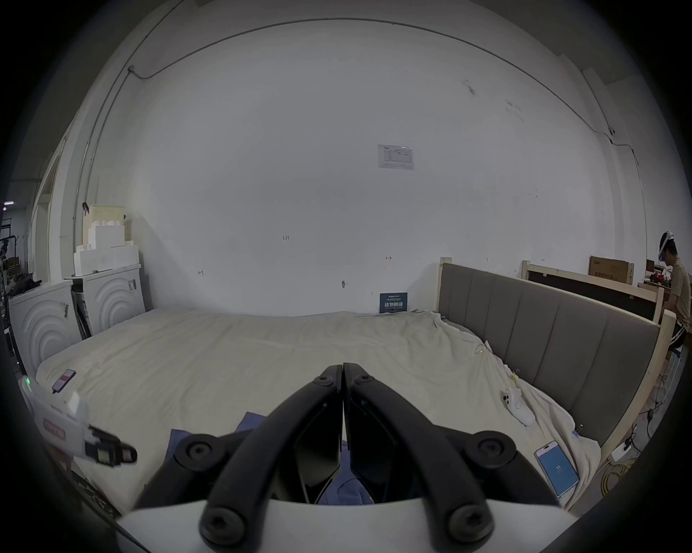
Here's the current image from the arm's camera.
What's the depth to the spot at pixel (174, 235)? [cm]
112.2
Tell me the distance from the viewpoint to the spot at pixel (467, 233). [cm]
119.0
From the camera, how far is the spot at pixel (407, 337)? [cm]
82.6
